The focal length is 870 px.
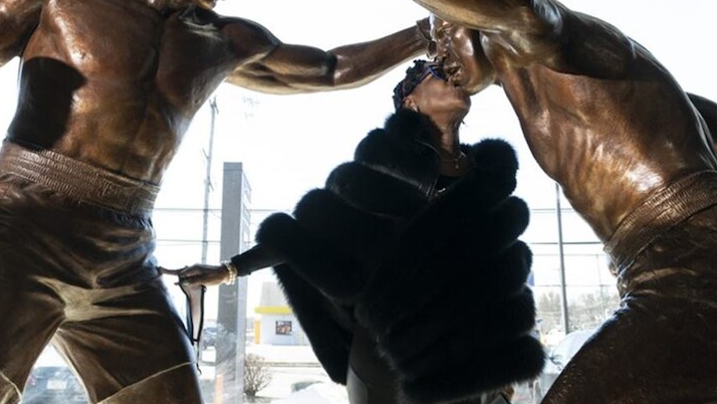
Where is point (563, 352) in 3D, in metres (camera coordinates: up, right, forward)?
(-0.57, 0.78, 3.42)

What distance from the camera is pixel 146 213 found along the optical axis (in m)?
1.99

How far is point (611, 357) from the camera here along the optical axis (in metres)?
1.43

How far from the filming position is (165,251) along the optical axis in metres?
3.35

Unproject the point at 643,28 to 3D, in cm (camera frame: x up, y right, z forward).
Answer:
(73, 119, 369)

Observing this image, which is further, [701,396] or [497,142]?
[497,142]

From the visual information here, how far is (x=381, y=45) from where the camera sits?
7.60ft

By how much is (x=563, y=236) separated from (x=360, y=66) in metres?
1.51

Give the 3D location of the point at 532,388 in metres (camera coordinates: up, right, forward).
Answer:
(-0.69, 0.65, 3.34)

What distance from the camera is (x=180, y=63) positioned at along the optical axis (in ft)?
6.51

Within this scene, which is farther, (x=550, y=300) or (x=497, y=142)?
(x=550, y=300)

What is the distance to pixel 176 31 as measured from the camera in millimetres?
2003

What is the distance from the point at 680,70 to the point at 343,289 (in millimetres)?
2080

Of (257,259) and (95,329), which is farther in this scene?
(257,259)

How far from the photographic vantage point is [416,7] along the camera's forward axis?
3.50 metres

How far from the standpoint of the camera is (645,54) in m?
1.68

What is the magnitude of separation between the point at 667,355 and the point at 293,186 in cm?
213

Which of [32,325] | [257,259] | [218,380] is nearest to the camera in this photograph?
[32,325]

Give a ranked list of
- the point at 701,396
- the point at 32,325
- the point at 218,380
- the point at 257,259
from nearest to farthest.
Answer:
the point at 701,396 → the point at 32,325 → the point at 257,259 → the point at 218,380

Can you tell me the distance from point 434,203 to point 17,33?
1106 mm

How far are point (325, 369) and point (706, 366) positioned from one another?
1294 mm

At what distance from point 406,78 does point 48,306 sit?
1.22 m

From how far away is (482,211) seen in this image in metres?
2.28
